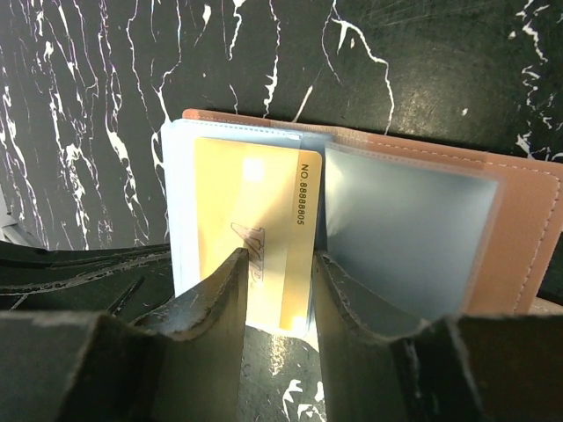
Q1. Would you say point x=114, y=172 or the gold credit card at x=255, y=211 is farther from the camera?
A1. Looks like point x=114, y=172.

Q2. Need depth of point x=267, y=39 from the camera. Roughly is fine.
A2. 14 centimeters from the camera.

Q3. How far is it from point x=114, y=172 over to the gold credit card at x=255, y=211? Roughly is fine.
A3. Looks like 15 centimeters.

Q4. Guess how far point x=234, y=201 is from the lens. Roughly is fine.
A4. Its depth is about 15 centimeters.

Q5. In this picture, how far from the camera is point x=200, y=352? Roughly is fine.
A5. I'd estimate 6 centimeters.

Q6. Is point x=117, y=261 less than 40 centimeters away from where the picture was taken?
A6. yes

